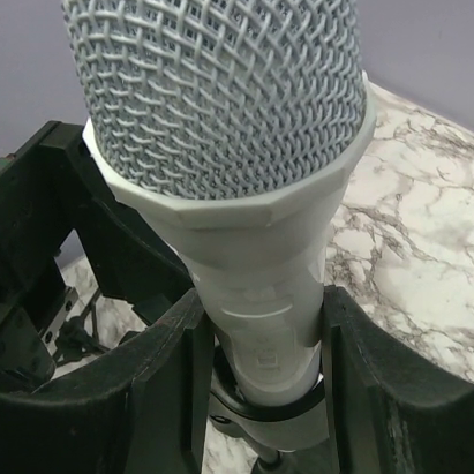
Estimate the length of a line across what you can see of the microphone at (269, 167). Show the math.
Actual size ~ 4.3 cm
Edges: (113, 192), (364, 152)
Size in the image = sqrt((364 - 113)**2 + (192 - 152)**2) = 254 px
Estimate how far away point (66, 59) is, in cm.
55.0
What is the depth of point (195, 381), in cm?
10.5
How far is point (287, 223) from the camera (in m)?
0.078
